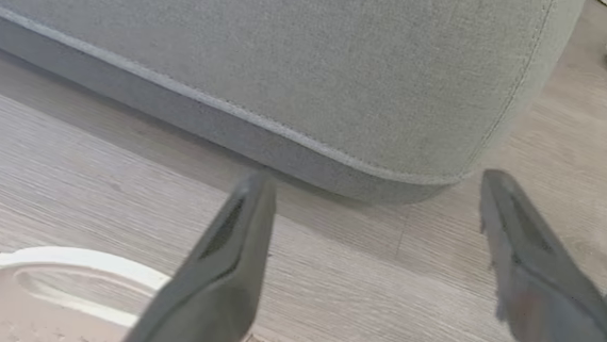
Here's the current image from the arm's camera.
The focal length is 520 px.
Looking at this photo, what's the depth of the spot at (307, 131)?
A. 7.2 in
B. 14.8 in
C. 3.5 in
B.
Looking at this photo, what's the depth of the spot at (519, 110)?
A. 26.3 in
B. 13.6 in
B.
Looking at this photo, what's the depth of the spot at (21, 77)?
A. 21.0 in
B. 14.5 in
A.
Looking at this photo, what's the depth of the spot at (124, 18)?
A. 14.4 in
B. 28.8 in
A.
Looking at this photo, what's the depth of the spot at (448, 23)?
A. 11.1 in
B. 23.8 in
A.
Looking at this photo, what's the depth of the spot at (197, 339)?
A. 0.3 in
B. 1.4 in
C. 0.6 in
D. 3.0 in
D.
